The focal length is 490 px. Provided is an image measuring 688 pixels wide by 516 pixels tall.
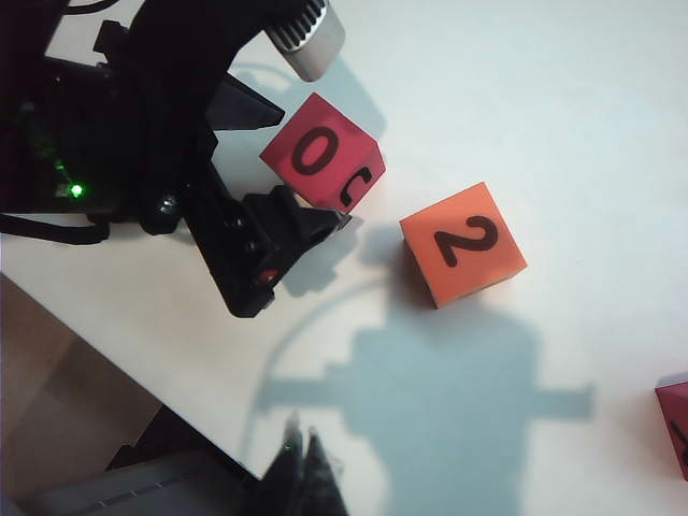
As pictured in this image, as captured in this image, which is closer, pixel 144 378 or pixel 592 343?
pixel 592 343

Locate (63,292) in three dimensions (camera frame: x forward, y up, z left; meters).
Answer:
(0.354, -0.026, 0.206)

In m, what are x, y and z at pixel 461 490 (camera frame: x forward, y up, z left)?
(0.288, -0.137, -0.065)

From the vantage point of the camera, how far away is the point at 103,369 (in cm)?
114.5

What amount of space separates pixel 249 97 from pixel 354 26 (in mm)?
126

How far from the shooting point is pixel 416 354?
305 mm

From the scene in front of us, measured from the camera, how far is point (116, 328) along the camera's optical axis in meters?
0.342

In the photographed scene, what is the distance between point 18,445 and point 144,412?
0.334 metres

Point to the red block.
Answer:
(323,163)

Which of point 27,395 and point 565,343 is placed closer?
point 565,343

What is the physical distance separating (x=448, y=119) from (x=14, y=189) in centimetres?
25.0

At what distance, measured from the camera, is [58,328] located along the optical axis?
1181mm

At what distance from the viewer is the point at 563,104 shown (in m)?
0.314

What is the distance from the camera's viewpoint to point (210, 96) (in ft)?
0.593

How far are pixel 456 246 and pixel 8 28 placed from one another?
207mm

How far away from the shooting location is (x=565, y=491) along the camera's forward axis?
0.916ft

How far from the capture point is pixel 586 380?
28.7cm

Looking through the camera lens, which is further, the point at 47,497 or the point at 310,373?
the point at 47,497
